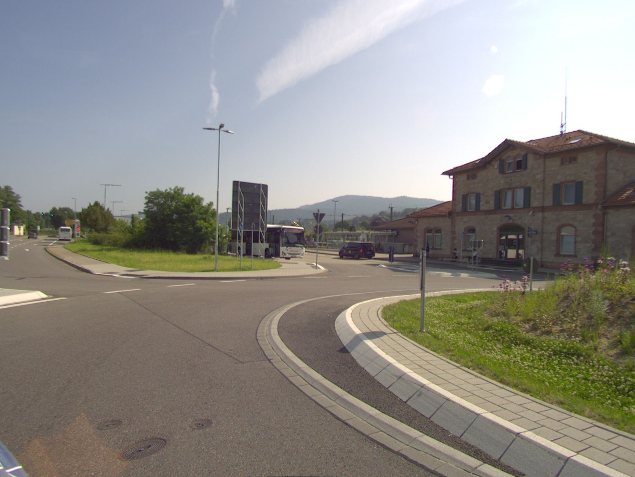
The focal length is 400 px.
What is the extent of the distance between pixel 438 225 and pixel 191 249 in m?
25.5

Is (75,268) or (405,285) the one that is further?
(75,268)

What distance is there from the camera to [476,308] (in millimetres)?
9691

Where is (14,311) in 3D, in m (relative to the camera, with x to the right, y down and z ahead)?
(-7.20, 1.69, 9.03)

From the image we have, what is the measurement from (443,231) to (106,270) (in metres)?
31.9

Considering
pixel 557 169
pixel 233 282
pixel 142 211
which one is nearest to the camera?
pixel 233 282

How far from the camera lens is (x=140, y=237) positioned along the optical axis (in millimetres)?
47086

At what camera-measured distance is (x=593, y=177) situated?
28629 mm

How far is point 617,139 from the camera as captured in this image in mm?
27683

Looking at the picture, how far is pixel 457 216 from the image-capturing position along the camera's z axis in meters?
39.9

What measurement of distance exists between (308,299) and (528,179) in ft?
90.9

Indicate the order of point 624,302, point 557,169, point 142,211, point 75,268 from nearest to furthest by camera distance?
point 624,302
point 75,268
point 557,169
point 142,211

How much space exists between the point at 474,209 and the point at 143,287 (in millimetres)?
31637

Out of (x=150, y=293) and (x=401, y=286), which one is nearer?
(x=150, y=293)

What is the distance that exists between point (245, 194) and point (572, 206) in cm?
2402

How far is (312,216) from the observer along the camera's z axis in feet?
87.5

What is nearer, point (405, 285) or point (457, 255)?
point (405, 285)

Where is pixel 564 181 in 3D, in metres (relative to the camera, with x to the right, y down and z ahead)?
(18.29, -4.13, 30.46)

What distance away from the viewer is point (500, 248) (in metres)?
35.0

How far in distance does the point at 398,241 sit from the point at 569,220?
27.9m

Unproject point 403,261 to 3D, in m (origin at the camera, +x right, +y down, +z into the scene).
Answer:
(8.42, 2.19, 39.87)

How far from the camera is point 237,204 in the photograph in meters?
29.5

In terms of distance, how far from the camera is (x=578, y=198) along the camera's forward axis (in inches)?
1159
